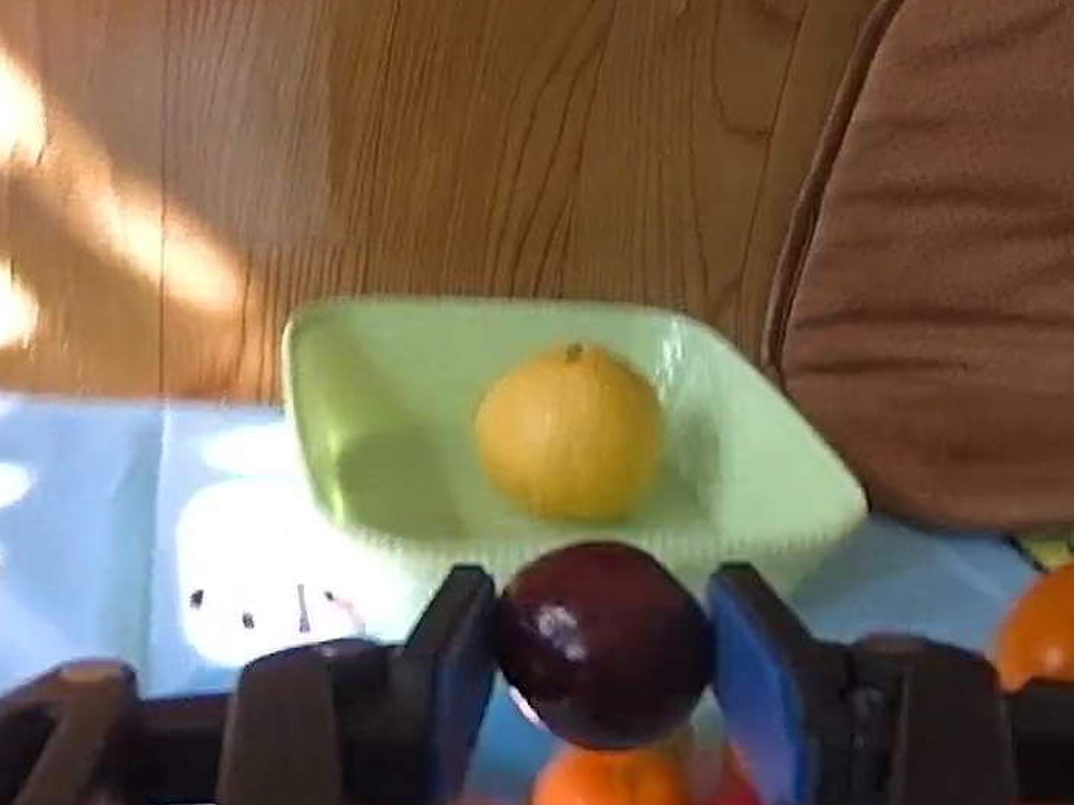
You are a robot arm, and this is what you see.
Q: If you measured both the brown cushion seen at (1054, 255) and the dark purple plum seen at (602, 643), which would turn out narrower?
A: The dark purple plum.
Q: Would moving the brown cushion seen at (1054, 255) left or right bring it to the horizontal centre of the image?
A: Left.
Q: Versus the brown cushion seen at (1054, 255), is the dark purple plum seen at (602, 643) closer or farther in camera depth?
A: Closer.
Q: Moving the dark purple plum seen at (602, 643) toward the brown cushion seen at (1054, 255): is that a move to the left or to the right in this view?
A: Right.
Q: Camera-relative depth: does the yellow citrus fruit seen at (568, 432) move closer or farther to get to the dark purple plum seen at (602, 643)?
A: Closer.
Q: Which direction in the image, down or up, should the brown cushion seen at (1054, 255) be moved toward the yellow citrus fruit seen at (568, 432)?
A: Down.
